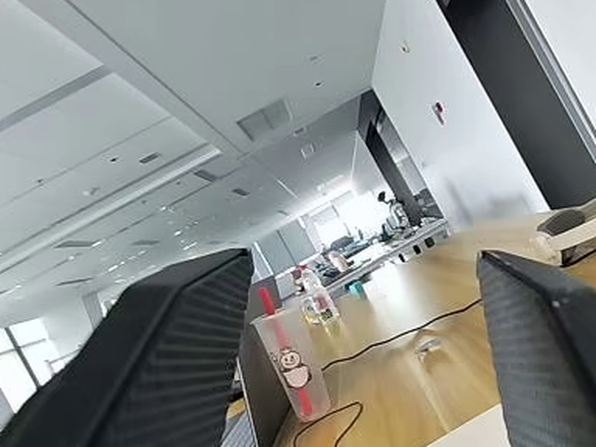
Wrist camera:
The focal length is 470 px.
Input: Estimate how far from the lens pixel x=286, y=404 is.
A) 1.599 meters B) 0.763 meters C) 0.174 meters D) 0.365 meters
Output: B
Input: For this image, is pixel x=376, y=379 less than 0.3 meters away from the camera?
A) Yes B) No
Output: B
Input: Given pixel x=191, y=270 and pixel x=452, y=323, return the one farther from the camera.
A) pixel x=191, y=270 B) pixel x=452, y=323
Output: B
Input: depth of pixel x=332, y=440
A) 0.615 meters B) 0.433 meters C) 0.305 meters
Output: A
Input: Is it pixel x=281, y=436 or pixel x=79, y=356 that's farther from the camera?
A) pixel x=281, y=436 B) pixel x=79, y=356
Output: A
